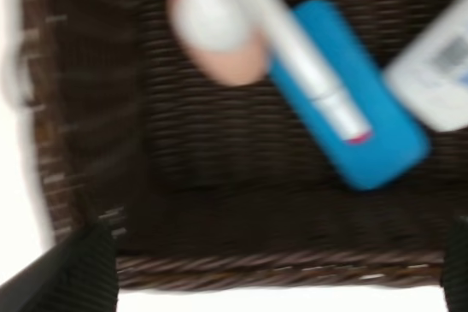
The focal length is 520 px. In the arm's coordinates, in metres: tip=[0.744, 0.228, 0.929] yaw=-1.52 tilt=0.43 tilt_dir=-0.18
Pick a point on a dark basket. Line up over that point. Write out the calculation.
Dark basket: at (218, 194)
Going straight down, the gripper lands at: (237, 166)
Gap right in the image ≈ -0.012 m
Gap up in the image ≈ -0.014 m
Image right, in the arm's axes = (cos(yaw), sin(yaw)) = (cos(-1.52), sin(-1.52)) = (0.051, -0.999)
Image up, in the arm's axes = (-sin(yaw), cos(yaw)) = (0.999, 0.051)
Move = gap right * image right + gap up * image up = -0.012 * (0.051, -0.999) + (-0.014) * (0.999, 0.051) = (-0.015, 0.011) m
New position = tip + move = (0.744, 0.228) + (-0.015, 0.011) = (0.729, 0.239) m
Distance to move = sqrt((-0.015)^2 + 0.011^2) = 0.019 m
Already lined up (within 0.02 m)? 0.019 < 0.02, so yes
